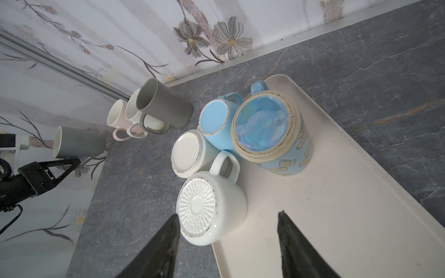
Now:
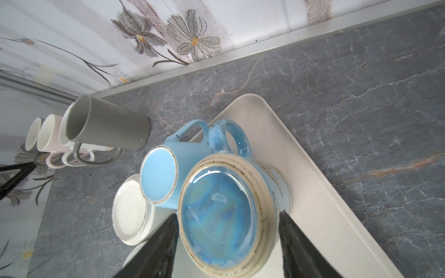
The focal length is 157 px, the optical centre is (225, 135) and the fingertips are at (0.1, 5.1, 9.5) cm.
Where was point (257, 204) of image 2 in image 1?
[288, 108]
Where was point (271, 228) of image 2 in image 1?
[297, 121]
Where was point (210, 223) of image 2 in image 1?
[255, 128]
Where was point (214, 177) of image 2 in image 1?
[258, 102]
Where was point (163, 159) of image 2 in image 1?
[217, 106]
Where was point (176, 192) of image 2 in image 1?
[228, 124]
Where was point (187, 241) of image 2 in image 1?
[239, 143]
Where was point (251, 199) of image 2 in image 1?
[284, 107]
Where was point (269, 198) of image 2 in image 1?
[296, 108]
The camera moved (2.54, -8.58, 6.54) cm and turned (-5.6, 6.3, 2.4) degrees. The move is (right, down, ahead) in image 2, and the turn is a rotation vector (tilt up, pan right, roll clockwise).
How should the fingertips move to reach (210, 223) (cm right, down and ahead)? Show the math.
In image 1: (255, 128)
Lens distortion: small
Corrected for the turn = (255, 128) rotated by (5.6, -6.3, -2.4) degrees = (237, 112)
Shift in y = 112 − 223 = -111 px
Pixels from centre = 112 − 135 = -23 px
Depth = (focal length × move down − pixels from centre × move ahead) ÷ shift = (157 × (-8.58) − (-23) × 6.54) ÷ (-111) = (-1347.06 − (-150.42)) ÷ (-111) = -1196.64 ÷ (-111) = 10.8 cm
Right of the camera ≈ -1.1 cm
Down from the camera ≈ 5.7 cm
From the fingertips = (right, down, depth) − fingertips = (-1.1, 5.7, 10.8) − (0.1, 5.1, 9.5) = (-1.2, 0.6, 1.3) cm
Between the fingers? maybe
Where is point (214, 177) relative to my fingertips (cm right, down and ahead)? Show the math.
In image 1: (258, 102)
Lens distortion: small, but non-square pixels can throw off triangulation
Depth by eye ≈ 12.1 cm
Right of the camera ≈ -0.9 cm
Down from the camera ≈ 3.0 cm
From the fingertips = (right, down, depth) − fingertips = (-0.9, 3.0, 12.1) − (0.1, 5.1, 9.5) = (-1.0, -2.1, 2.6) cm
Between the fingers? no
